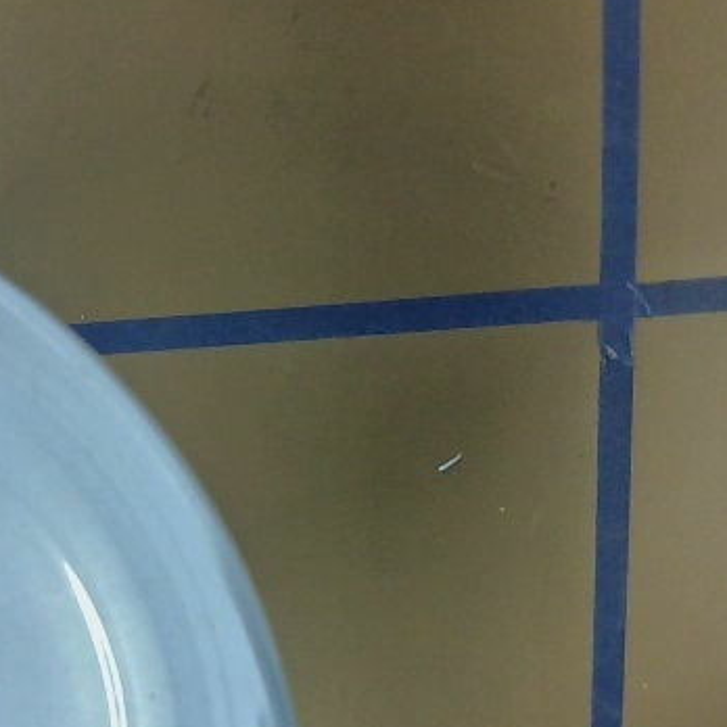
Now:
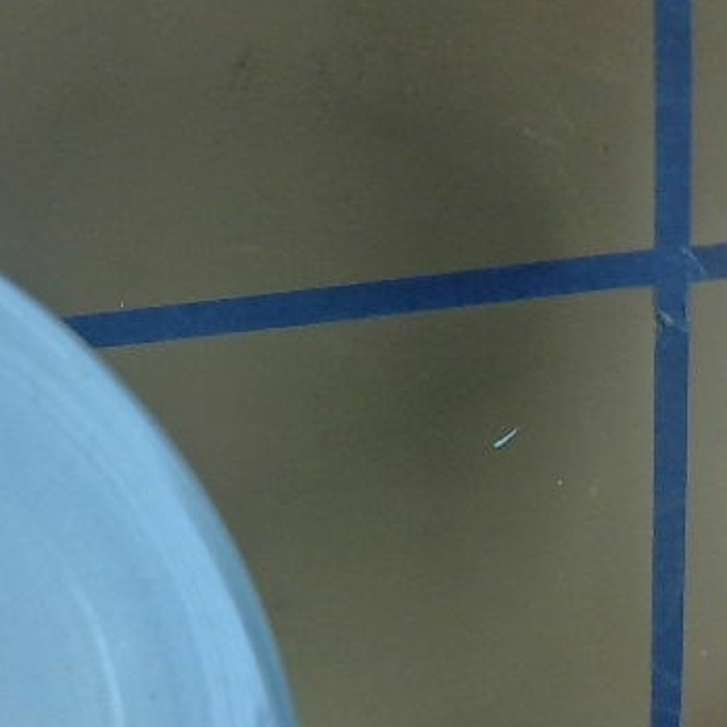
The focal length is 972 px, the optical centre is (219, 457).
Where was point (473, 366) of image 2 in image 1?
[419, 391]
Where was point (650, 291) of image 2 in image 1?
[595, 325]
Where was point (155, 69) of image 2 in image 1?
[120, 96]
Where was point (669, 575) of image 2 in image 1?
[611, 605]
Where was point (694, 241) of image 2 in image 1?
[640, 278]
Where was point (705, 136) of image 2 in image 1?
[651, 177]
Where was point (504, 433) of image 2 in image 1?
[449, 457]
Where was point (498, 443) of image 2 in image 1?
[443, 467]
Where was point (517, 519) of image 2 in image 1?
[460, 542]
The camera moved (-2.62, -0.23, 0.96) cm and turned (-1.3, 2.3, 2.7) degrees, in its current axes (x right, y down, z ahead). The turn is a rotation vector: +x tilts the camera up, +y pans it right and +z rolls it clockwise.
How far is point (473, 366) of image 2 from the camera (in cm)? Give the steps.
Match in image 1: (419, 391)
Lens distortion: small
Corrected for the turn = (419, 391) rotated by (1.3, -2.3, -2.7) degrees = (375, 361)
Shift in x = 375 - 473 = -98 px
Pixels from centre = 375 - 219 = 156 px
Depth = (focal length * move right - pixels from centre * move ahead) / shift = (972 * (-2.62) - 156 * 0.96) / (-98) = (-2546.64 - 149.76) / (-98) = -2696.4 / (-98) = 27.5 cm
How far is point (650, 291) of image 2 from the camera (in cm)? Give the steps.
Match in image 1: (595, 325)
Lens distortion: small
Corrected for the turn = (595, 325) rotated by (1.3, -2.3, -2.7) degrees = (545, 288)
Shift in x = 545 - 650 = -105 px
Pixels from centre = 545 - 219 = 326 px
Depth = (focal length * move right - pixels from centre * move ahead) / shift = (972 * (-2.62) - 326 * 0.96) / (-105) = (-2546.64 - 312.96) / (-105) = -2859.6 / (-105) = 27.2 cm
